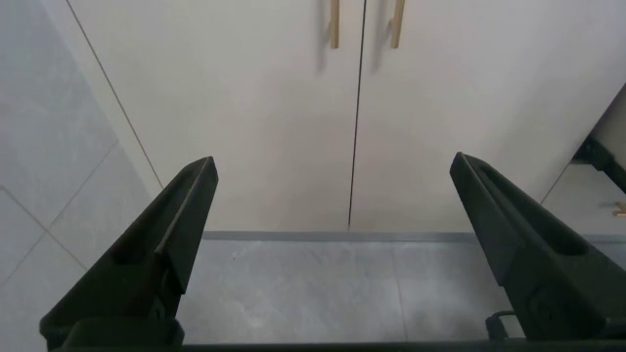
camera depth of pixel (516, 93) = 0.505 m.
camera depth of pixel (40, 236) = 0.425 m.
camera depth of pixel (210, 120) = 0.554 m.
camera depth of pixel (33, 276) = 0.414 m.
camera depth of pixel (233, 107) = 0.534 m.
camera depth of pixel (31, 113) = 0.414 m.
